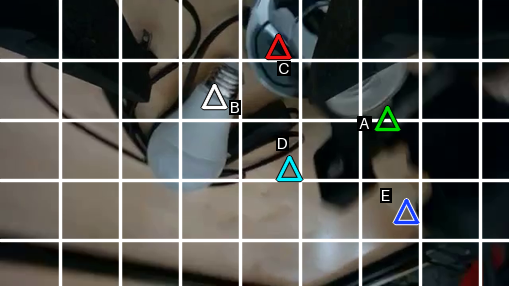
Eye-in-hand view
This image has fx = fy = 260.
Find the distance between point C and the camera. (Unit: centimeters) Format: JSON {"estimate_cm": 16.6}
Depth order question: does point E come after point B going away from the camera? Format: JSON {"estimate": true}
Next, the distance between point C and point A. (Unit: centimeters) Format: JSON {"estimate_cm": 8.3}
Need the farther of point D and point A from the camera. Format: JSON {"estimate": "point D"}
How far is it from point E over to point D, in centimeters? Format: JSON {"estimate_cm": 24.4}
